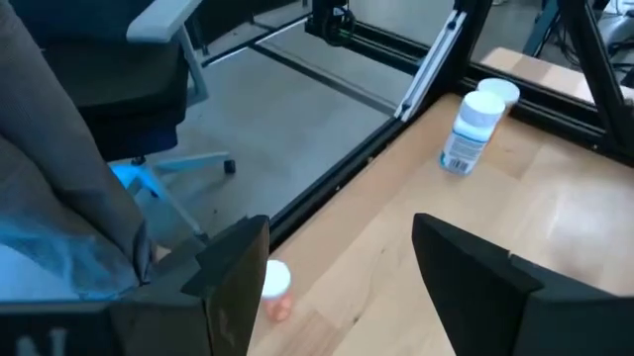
Question: A graduated filter darkens the photo progressively toward its bottom edge. Which of the white cap @ (278, 272) or the white medicine bottle @ (482, 107) gets darkened more?
Answer: The white cap

Question: If the gripper drifted off the white medicine bottle @ (482, 107) and ended up over the white cap @ (278, 272), which way did it drift, right or left?
Answer: Left

Question: After a horizontal flip of the picture, would the white medicine bottle @ (482, 107) sit further to the right or left than the pink bottle @ (275, 291)?
Answer: Left

